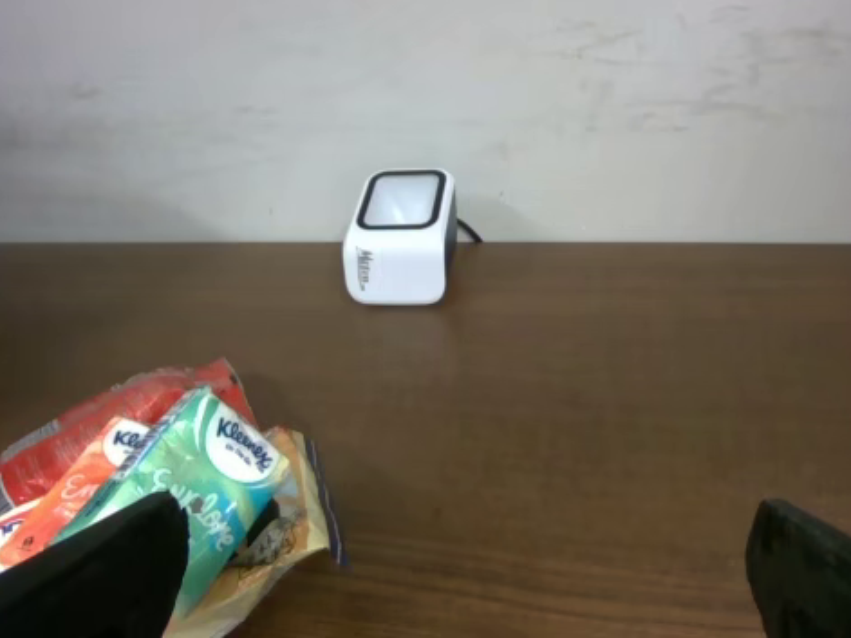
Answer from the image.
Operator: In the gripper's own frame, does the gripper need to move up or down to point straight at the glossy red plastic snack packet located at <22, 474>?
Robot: down
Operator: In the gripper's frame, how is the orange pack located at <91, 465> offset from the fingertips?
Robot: 16.3 cm to the left; 9.5 cm down; 12.9 cm forward
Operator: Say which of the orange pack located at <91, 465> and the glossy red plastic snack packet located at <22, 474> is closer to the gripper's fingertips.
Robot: the orange pack
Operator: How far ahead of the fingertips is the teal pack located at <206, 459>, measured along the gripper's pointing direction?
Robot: around 11.6 cm
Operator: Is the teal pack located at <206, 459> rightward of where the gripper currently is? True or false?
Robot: false
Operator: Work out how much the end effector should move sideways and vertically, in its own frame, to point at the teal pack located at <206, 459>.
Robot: 10.4 cm to the left; 8.1 cm down
